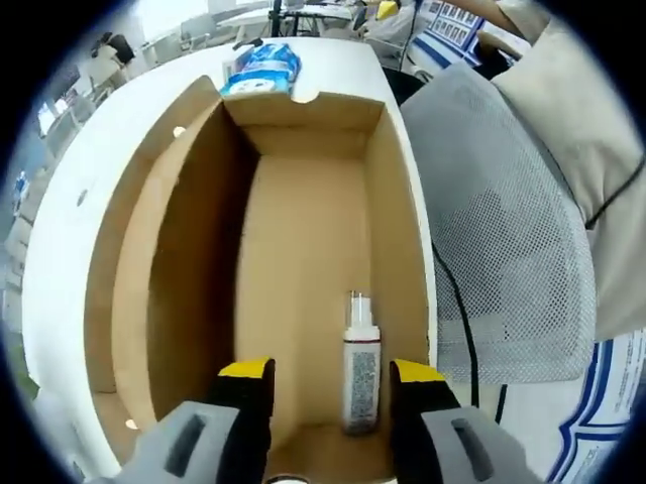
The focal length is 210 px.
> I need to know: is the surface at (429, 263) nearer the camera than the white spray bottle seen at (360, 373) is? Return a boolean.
True
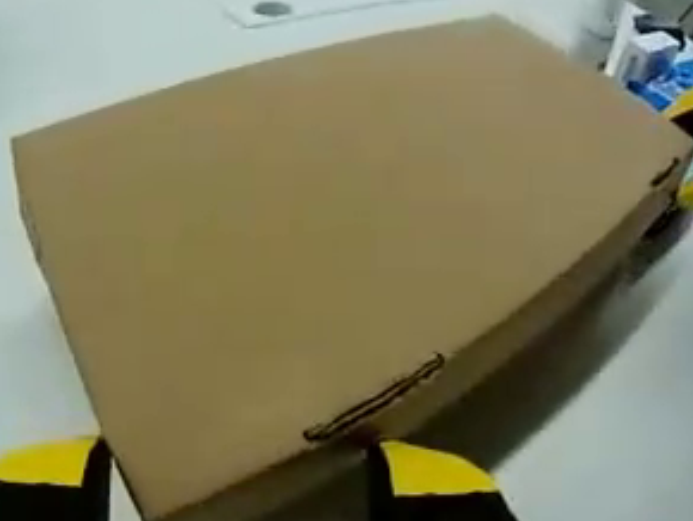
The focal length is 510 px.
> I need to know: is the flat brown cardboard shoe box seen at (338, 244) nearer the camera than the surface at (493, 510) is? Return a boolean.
False
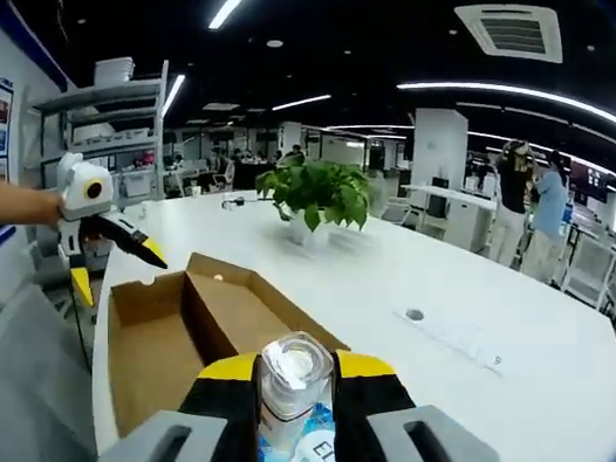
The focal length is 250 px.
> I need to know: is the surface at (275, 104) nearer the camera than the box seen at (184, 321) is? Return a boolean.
False
